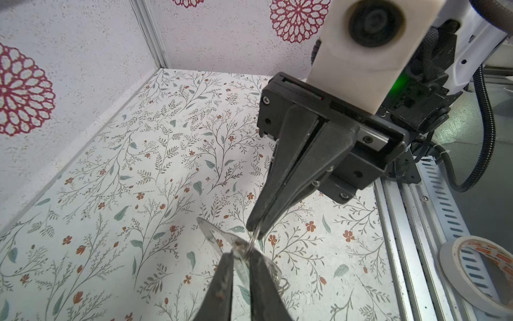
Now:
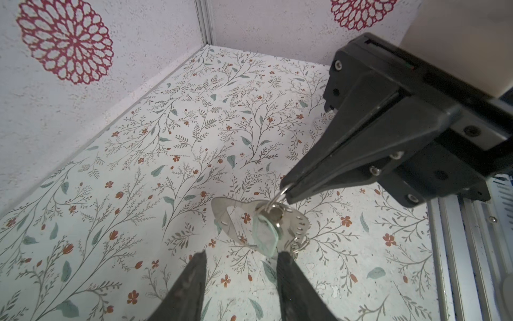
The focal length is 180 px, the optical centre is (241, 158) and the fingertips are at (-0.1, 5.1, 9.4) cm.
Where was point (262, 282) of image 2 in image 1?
[241, 308]
